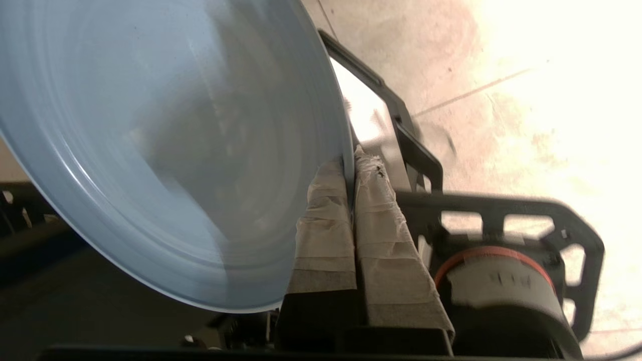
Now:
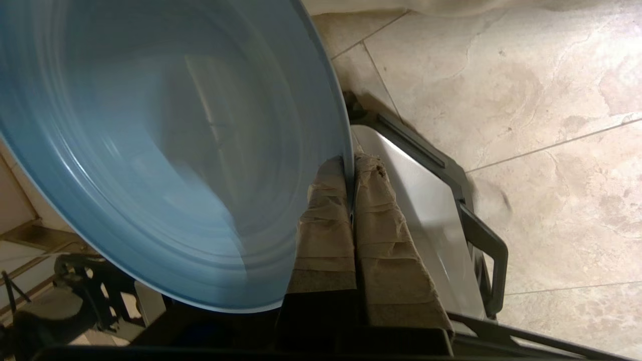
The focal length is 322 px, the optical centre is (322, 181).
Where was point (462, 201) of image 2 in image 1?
[399, 120]
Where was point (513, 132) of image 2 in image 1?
[453, 73]
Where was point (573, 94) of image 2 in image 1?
[504, 32]
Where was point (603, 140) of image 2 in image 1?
[532, 78]
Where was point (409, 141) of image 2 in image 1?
[346, 58]
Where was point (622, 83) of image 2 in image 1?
[545, 21]
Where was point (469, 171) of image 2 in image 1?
[415, 115]
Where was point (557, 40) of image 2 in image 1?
out of view
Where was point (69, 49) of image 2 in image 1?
out of view
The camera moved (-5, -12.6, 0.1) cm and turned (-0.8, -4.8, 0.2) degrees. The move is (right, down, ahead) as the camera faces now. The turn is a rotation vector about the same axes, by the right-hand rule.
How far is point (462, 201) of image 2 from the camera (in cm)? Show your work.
In image 1: (399, 120)
Lens distortion: small
Corrected for the turn = (399, 120) rotated by (0.8, 4.8, -0.2) degrees = (428, 113)
Disparity in y = 113 - 201 = -88 px
Pixels from centre = 113 - 181 = -68 px
Depth = (focal length * move down - pixels from centre * move ahead) / disparity = (322 * (-12.6) - (-68) * 0.1) / (-88) = (-4057.2 - (-6.8)) / (-88) = -4050.4 / (-88) = 46.0 cm
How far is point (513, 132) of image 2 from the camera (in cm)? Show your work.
In image 1: (453, 73)
Lens distortion: small
Corrected for the turn = (453, 73) rotated by (0.8, 4.8, -0.2) degrees = (486, 63)
Disparity in y = 63 - 132 = -69 px
Pixels from centre = 63 - 181 = -118 px
Depth = (focal length * move down - pixels from centre * move ahead) / disparity = (322 * (-12.6) - (-118) * 0.1) / (-69) = (-4057.2 - (-11.8)) / (-69) = -4045.4 / (-69) = 58.6 cm
